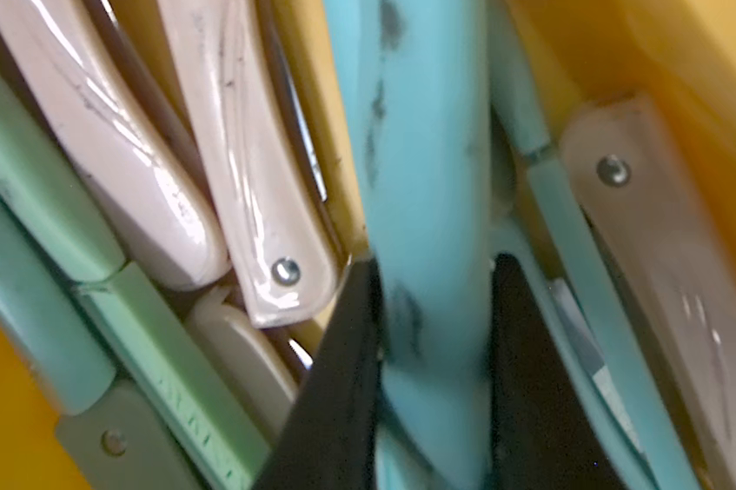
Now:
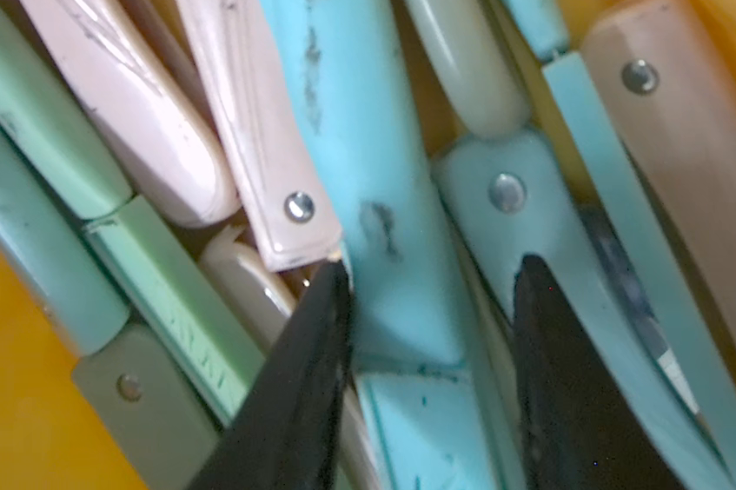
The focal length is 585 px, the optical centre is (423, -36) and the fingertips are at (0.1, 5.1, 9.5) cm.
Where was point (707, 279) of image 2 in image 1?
[665, 352]
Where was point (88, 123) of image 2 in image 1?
[83, 190]
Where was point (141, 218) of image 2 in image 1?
[133, 284]
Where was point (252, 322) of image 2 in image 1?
[237, 381]
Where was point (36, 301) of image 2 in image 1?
[24, 360]
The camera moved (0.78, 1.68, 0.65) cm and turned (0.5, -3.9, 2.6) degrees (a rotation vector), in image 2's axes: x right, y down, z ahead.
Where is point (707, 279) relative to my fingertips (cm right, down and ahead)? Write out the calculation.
In image 1: (665, 352)
Lens distortion: small
With the camera's turn undone = (665, 352) rotated by (-0.5, 3.9, -2.6) degrees = (733, 359)
Disparity in y = 359 - 279 = 80 px
Pixels from centre = 359 - (-36) = 395 px
Depth = (focal length * move down - pixels from centre * move ahead) / disparity = (585 * 1.68 - 395 * 0.65) / 80 = (982.8 - 256.75) / 80 = 726.05 / 80 = 9.1 cm
Right of the camera ~ 4.4 cm
Down from the camera ~ 4.6 cm
Offset = (right, down, depth) - fingertips = (4.4, 4.6, 9.1) - (0.1, 5.1, 9.5) = (4.3, -0.5, -0.4) cm
Between the fingers? maybe
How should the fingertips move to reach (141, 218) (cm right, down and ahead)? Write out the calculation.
In image 1: (133, 284)
Lens distortion: small
With the camera's turn undone = (133, 284) rotated by (-0.5, 3.9, -2.6) degrees = (194, 293)
Disparity in y = 293 - 218 = 75 px
Pixels from centre = 293 - (-36) = 329 px
Depth = (focal length * move down - pixels from centre * move ahead) / disparity = (585 * 1.68 - 329 * 0.65) / 75 = (982.8 - 213.85) / 75 = 768.95 / 75 = 10.3 cm
Right of the camera ~ -5.0 cm
Down from the camera ~ 4.2 cm
Offset = (right, down, depth) - fingertips = (-5.0, 4.2, 10.3) - (0.1, 5.1, 9.5) = (-5.1, -0.9, 0.8) cm
Between the fingers? no
